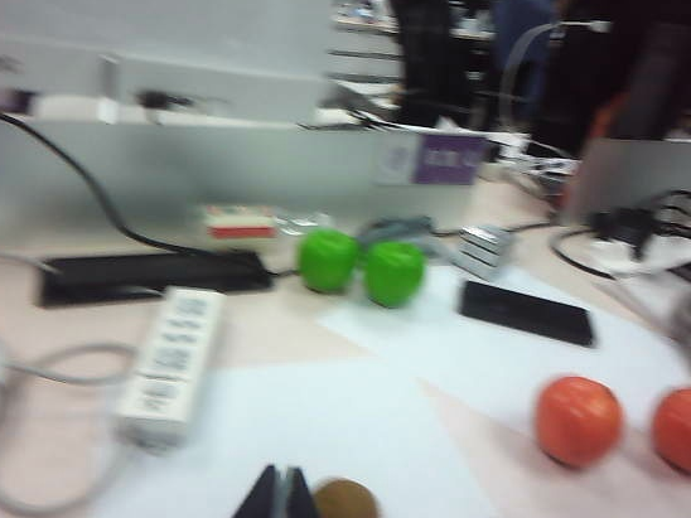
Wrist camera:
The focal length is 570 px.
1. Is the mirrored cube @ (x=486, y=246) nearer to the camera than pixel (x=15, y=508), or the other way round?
Going with pixel (x=15, y=508).
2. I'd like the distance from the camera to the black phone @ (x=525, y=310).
730mm, roughly.
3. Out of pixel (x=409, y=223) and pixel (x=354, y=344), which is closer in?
Pixel (x=354, y=344) is nearer.
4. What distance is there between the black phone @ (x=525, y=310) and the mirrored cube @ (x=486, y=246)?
~115mm
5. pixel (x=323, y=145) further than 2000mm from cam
no
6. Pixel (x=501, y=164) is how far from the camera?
Approximately 1261mm.
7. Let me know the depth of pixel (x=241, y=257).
That's 744mm.
